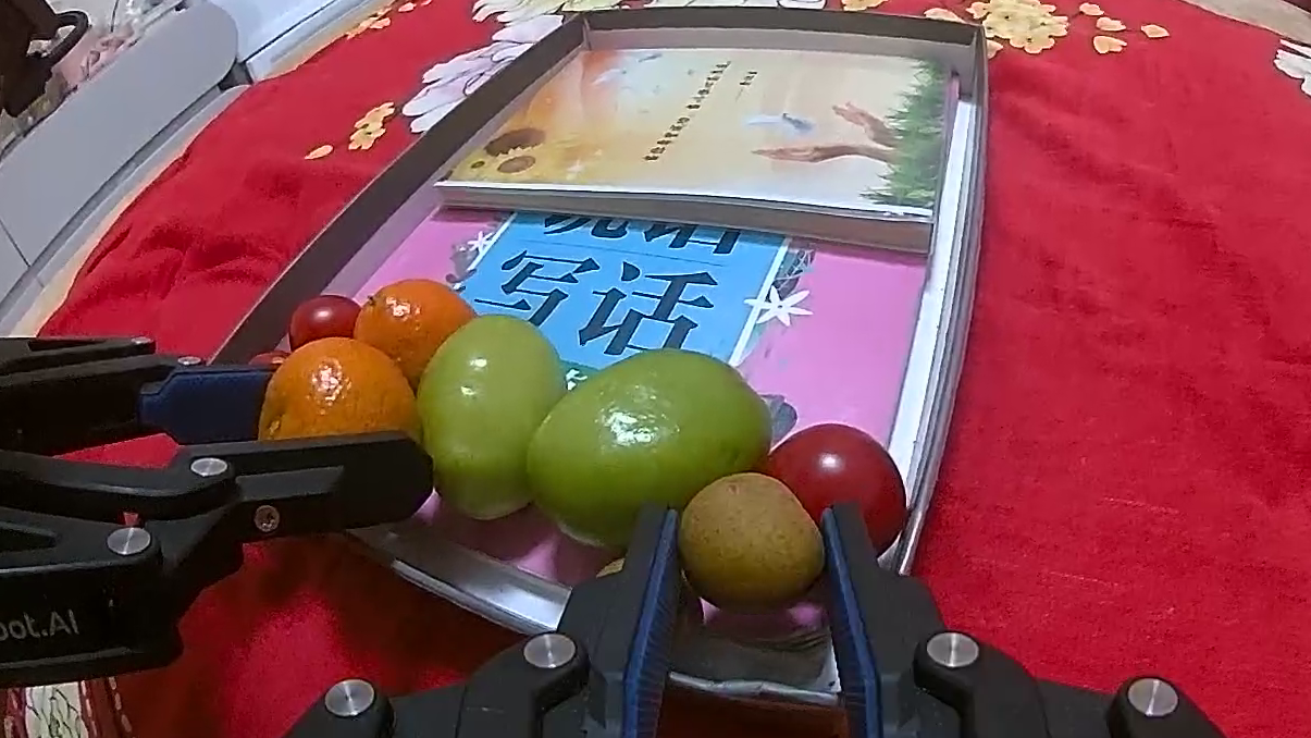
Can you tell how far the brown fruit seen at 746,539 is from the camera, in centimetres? 10.9 centimetres
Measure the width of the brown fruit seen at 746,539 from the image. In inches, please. 0.9 inches
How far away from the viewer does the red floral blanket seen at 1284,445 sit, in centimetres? 14.6 centimetres
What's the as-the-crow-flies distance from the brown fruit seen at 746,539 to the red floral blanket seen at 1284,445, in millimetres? 158 millimetres
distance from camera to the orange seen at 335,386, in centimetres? 12.1 centimetres
